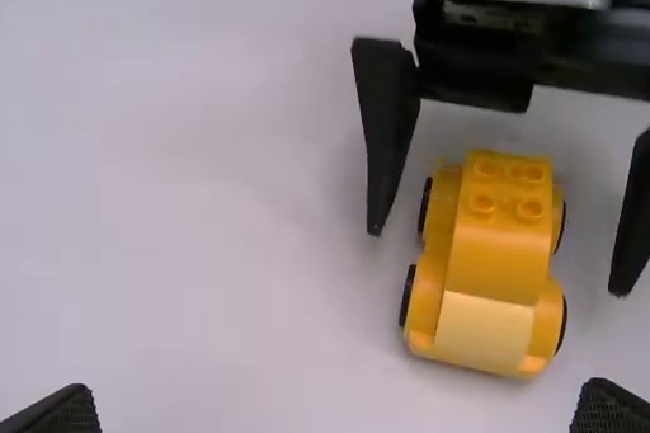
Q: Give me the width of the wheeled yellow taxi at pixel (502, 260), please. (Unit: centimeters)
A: About 4.9cm.
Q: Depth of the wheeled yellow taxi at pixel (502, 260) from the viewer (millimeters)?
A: The camera is 166mm from the wheeled yellow taxi at pixel (502, 260).
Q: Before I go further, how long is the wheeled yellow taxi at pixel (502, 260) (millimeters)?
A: I'd put the wheeled yellow taxi at pixel (502, 260) at 82mm.
